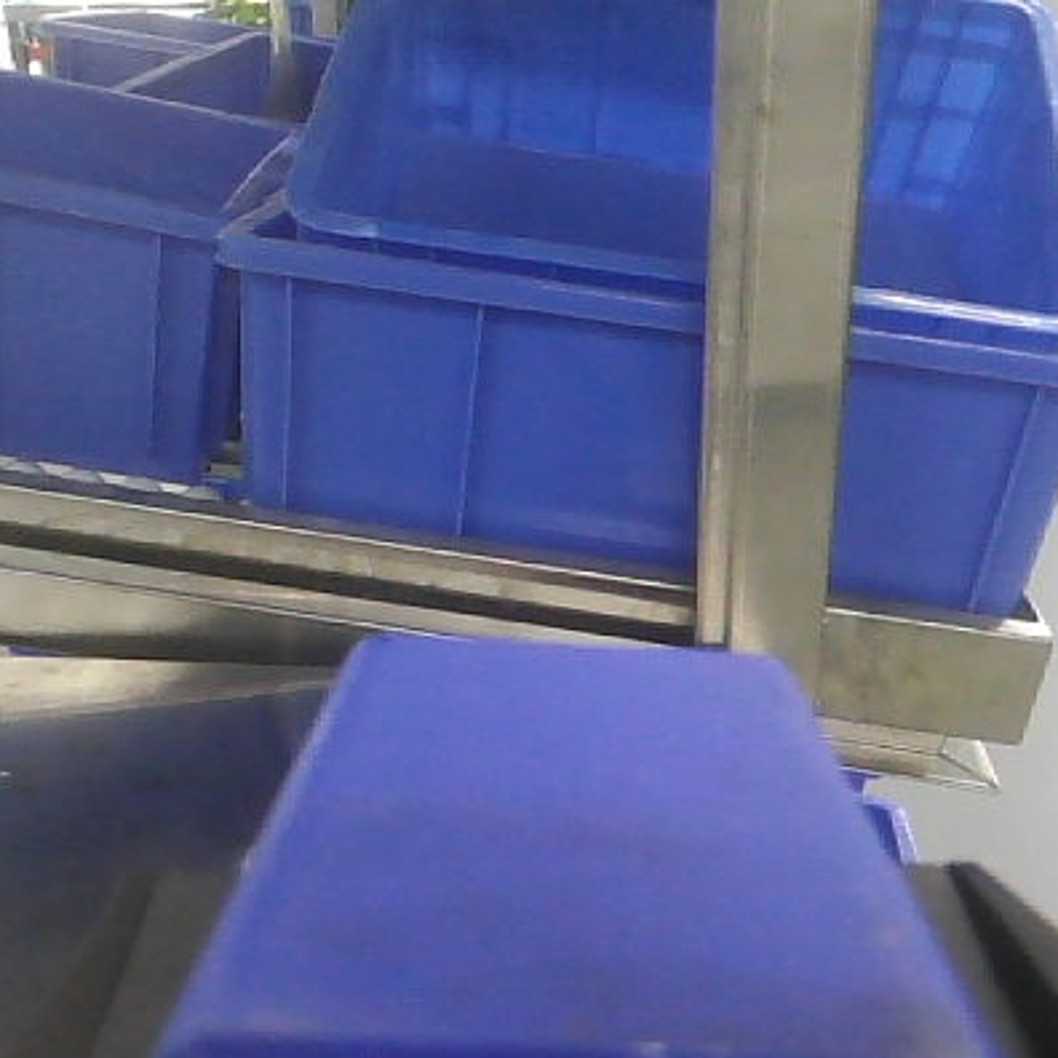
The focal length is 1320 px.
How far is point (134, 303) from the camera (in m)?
0.752
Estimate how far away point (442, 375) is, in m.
0.701
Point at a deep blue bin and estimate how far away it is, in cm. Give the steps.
Position in the image: (573, 987)
Opposite edges: (201, 960), (944, 960)
Apparent span = 944 − 201 = 743 px
Real span ≈ 4.2 cm
Depth = focal length × real span ÷ apparent span = 1320 × 4.2 ÷ 743 = 7.5 cm
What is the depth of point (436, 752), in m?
0.098
